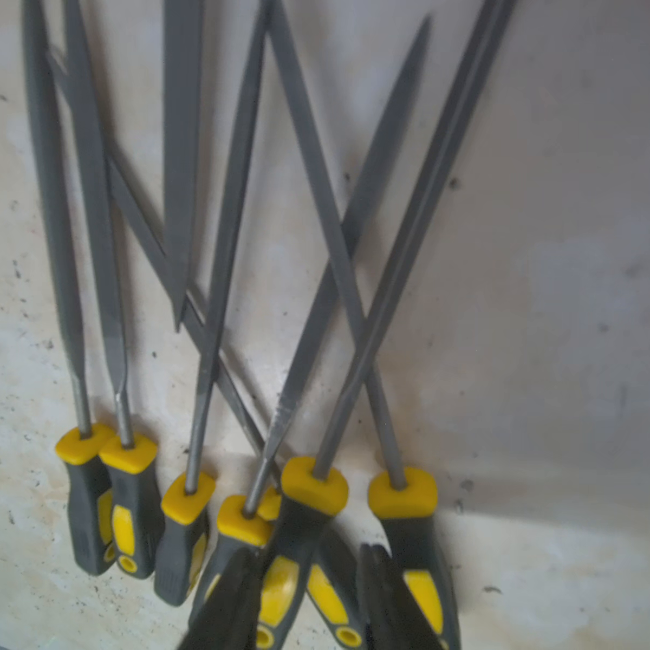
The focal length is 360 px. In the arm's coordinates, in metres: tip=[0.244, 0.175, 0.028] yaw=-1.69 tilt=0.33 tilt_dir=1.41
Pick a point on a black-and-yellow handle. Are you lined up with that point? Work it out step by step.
Black-and-yellow handle: pixel (129, 463)
Where the gripper would land: (315, 544)
Gap right in the image: about -0.066 m
Gap up in the image: about 0.000 m
Image right, in the arm's axes = (cos(yaw), sin(yaw)) = (cos(-1.69), sin(-1.69)) = (-0.119, -0.993)
Image up, in the arm's axes = (-sin(yaw), cos(yaw)) = (0.993, -0.119)
Move = gap right * image right + gap up * image up = -0.066 * (-0.119, -0.993) + 0.000 * (0.993, -0.119) = (0.008, 0.066) m
Target = tip + move = (0.244, 0.175) + (0.008, 0.066) = (0.252, 0.241) m
Length of the move = sqrt(0.008^2 + 0.066^2) = 0.066 m
Lined up (within 0.02 m)? 0.066 >= 0.02, so no
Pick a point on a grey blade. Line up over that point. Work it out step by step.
Grey blade: pixel (490, 25)
Where the gripper would land: (315, 544)
Gap right in the image: about 0.023 m
Gap up in the image: about 0.103 m
Image right, in the arm's axes = (cos(yaw), sin(yaw)) = (cos(-1.69), sin(-1.69)) = (-0.119, -0.993)
Image up, in the arm's axes = (-sin(yaw), cos(yaw)) = (0.993, -0.119)
Move = gap right * image right + gap up * image up = 0.023 * (-0.119, -0.993) + 0.103 * (0.993, -0.119) = (0.100, -0.035) m
Target = tip + move = (0.244, 0.175) + (0.100, -0.035) = (0.344, 0.140) m
Length of the move = sqrt(0.100^2 + (-0.035)^2) = 0.106 m
Lined up before the move (within 0.02 m)? 0.106 >= 0.02, so no
